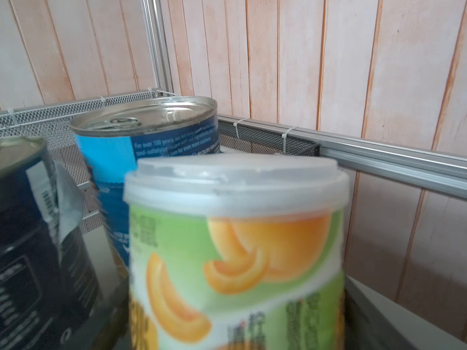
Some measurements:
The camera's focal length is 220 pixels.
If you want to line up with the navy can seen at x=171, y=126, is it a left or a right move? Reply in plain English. The lateral correction needed for the navy can seen at x=171, y=126 is to the left.
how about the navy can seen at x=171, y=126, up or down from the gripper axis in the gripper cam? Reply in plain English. The gripper, to aim squarely at the navy can seen at x=171, y=126, must move in the image up.
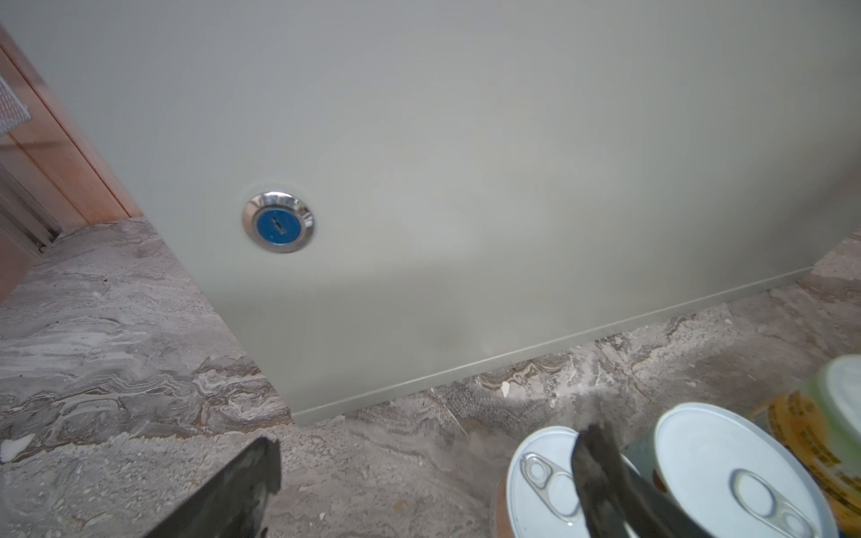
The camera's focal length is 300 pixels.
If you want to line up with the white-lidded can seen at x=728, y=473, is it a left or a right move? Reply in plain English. The lateral correction needed for the white-lidded can seen at x=728, y=473 is to the right.
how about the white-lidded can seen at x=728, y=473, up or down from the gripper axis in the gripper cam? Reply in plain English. The gripper, to aim squarely at the white-lidded can seen at x=728, y=473, must move in the image down.
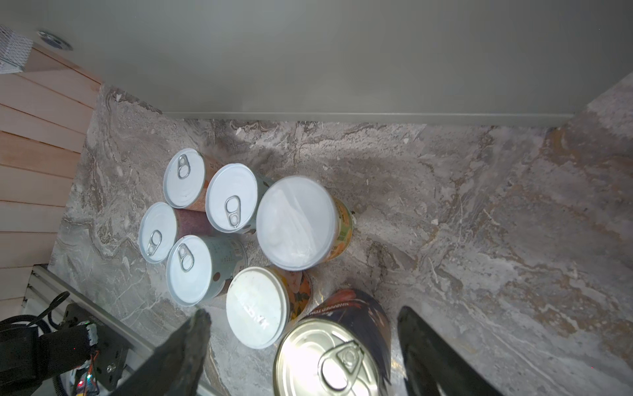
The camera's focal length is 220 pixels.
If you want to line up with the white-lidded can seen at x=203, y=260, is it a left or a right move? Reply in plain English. The lateral correction needed for the white-lidded can seen at x=203, y=260 is to the left.
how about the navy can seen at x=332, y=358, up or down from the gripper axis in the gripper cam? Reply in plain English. The gripper, to aim squarely at the navy can seen at x=332, y=358, must move in the image down.
